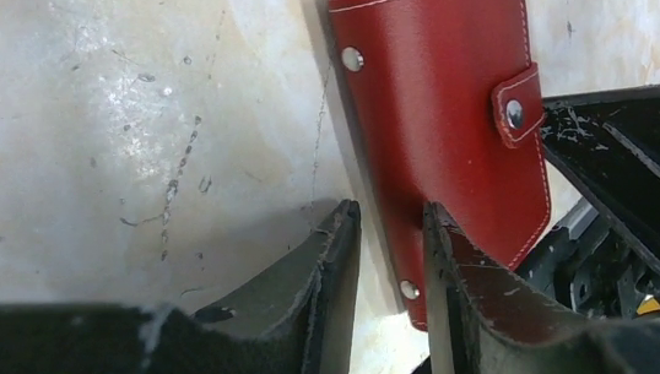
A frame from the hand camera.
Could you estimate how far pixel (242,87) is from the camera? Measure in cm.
12.8 cm.
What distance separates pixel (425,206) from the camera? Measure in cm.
13.8 cm.
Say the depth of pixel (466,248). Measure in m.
0.106 m.
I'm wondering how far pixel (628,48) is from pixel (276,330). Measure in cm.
29.3 cm.
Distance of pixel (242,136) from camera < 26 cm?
Yes.
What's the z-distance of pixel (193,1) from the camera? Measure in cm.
11.7 cm.
